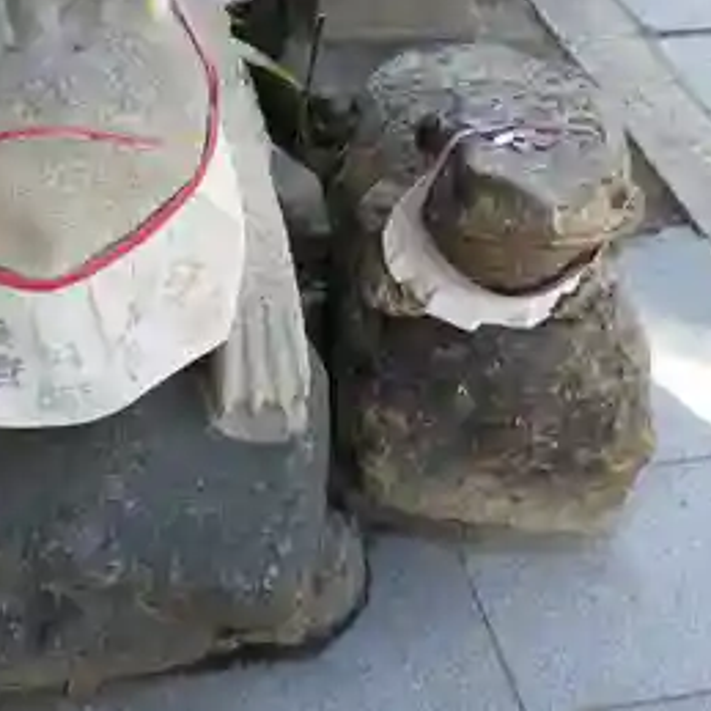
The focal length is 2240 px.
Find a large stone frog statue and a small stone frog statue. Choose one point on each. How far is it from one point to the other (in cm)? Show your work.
Large stone frog statue: at (89, 495), depth ≈ 193.4 cm
Small stone frog statue: at (490, 297), depth ≈ 203.9 cm
Difference across the image ≈ 39.7 cm
Depth difference = 203.9 − 193.4 = 10.5 cm
Straight-line distance = √(difference across the image² + depth difference²) = √(39.7² + 10.5²) = 41.1 cm
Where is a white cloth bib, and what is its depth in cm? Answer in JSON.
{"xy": [26, 328], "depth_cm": 178.1}
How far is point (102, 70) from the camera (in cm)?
175.2
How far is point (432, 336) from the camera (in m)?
2.124
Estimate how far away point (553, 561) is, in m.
2.254
